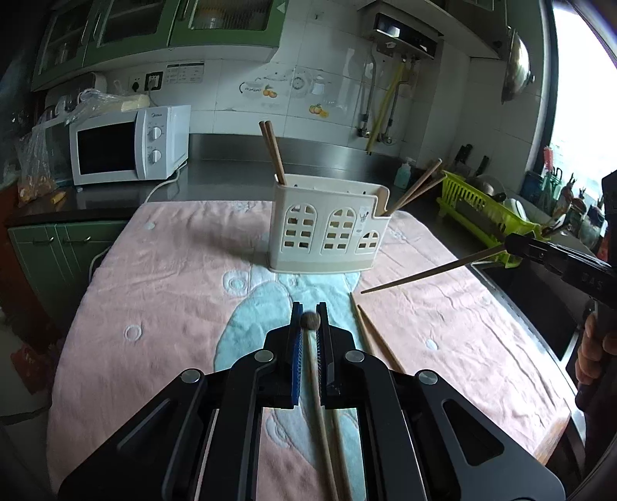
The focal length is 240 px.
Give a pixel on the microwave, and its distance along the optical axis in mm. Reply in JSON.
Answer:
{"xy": [128, 144], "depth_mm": 535}

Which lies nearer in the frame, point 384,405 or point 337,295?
point 384,405

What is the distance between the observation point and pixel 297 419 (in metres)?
0.19

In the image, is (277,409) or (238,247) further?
(238,247)

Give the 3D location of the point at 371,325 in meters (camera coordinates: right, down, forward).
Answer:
(0.085, 0.106, 0.313)

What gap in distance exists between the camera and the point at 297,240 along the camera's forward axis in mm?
354

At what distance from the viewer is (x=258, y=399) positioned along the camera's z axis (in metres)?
0.07

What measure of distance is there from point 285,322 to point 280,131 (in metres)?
0.96

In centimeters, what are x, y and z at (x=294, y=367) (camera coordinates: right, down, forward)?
(-0.6, 4.1, 7.6)

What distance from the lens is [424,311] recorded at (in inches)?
13.99

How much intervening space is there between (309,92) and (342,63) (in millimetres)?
226

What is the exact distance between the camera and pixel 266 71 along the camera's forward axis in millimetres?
815

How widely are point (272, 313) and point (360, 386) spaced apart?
0.25m

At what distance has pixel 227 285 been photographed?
1.082 ft

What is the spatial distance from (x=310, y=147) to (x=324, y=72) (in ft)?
1.26

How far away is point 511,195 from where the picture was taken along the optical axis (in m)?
0.76

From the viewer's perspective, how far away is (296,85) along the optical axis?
0.89m

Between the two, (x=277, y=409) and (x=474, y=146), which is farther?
(x=474, y=146)
